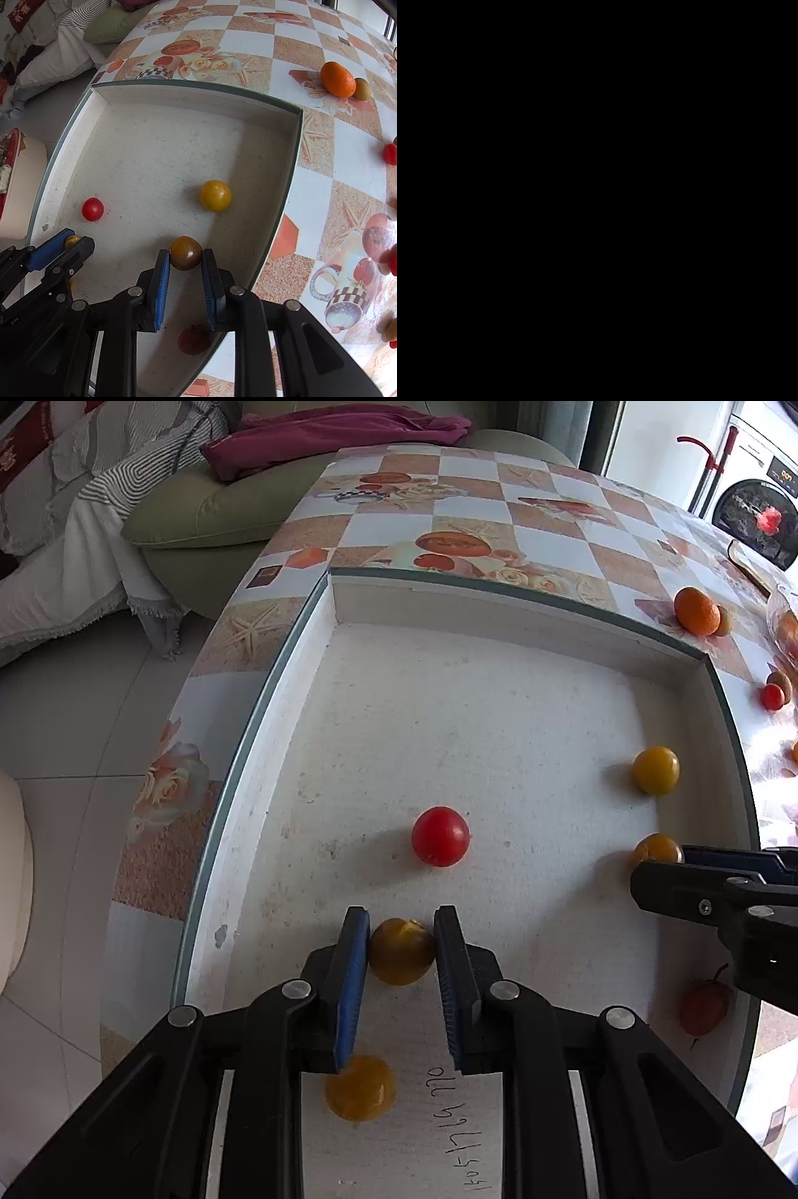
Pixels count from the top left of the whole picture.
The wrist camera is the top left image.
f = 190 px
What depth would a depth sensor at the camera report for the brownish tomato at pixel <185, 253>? Roughly 11.3 cm.
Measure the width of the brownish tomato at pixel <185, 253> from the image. It measures about 2.0 cm.
